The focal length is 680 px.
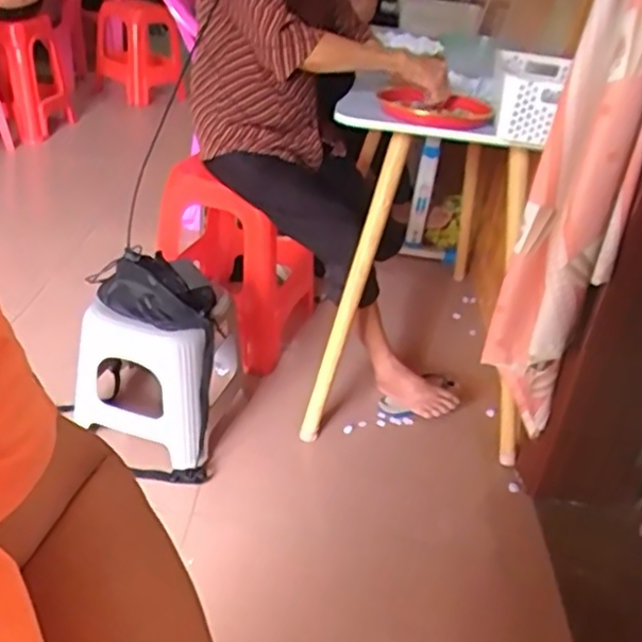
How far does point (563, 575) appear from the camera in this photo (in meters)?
1.45

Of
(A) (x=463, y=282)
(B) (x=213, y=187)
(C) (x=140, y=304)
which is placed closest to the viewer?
(C) (x=140, y=304)

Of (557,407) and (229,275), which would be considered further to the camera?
(229,275)

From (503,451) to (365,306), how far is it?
0.47 m

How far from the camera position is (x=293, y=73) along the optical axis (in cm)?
122.4

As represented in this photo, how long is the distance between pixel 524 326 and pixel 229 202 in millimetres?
724

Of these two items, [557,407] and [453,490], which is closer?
[557,407]

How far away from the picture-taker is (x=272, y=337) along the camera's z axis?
1.75m

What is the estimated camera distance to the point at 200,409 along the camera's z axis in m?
1.39

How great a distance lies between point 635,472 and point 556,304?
477 millimetres

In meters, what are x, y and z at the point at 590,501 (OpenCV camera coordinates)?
(0.596, 0.398, 1.506)

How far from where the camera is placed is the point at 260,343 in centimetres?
176.4

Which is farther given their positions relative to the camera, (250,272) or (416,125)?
(250,272)

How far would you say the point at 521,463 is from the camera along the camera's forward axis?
1.56 meters

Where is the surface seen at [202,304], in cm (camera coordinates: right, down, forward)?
(-23.7, -3.3, 136.0)

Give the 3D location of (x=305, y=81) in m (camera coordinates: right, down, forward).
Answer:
(-0.034, -0.526, 1.496)

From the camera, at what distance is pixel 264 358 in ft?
5.82

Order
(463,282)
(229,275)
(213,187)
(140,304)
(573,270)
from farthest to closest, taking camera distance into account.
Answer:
(463,282), (229,275), (213,187), (140,304), (573,270)

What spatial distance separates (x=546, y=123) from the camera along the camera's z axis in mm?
1174

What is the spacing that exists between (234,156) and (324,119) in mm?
243

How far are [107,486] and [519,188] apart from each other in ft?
3.76

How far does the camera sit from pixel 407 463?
5.614 ft

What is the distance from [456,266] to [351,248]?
3.920 feet
